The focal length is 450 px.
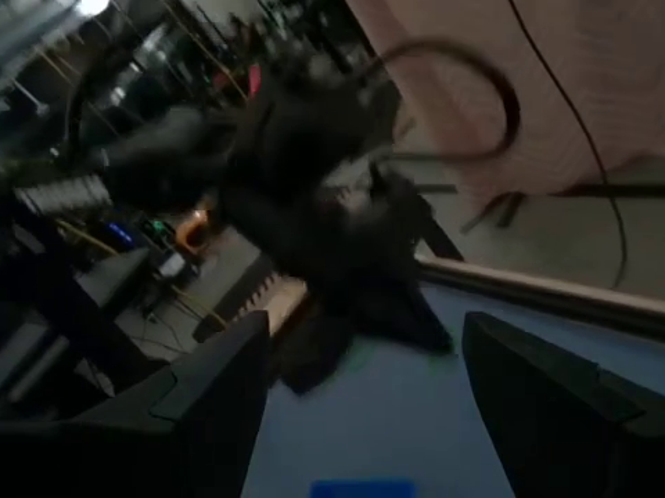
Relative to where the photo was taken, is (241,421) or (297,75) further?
(297,75)

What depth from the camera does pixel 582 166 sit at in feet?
5.669

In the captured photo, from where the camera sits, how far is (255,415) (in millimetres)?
91

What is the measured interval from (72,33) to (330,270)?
5.442 metres

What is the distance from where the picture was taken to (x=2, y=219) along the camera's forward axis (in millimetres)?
392

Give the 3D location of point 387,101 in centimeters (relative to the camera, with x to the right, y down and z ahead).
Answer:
(47.1, -127.8, 389.4)

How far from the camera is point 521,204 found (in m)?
1.972

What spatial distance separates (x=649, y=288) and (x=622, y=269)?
0.114 m

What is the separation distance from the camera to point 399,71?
5.677 ft

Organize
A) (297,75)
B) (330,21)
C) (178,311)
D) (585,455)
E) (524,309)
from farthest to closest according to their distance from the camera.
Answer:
1. (330,21)
2. (178,311)
3. (524,309)
4. (297,75)
5. (585,455)

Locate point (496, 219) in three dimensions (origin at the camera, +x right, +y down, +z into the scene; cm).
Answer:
(72.9, -13.3, 200.3)

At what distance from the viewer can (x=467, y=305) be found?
54.9 cm

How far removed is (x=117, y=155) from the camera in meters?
0.334

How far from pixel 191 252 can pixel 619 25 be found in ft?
11.761

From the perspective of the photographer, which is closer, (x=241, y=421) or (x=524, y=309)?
(x=241, y=421)

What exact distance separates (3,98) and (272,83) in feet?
17.592

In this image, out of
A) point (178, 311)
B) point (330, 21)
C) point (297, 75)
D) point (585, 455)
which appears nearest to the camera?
point (585, 455)

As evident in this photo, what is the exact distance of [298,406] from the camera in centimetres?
60.8

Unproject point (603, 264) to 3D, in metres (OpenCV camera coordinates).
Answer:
(0.909, 0.053, 1.506)

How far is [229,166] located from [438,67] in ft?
5.027

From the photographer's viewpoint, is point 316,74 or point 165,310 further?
point 165,310

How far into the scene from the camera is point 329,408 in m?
0.569
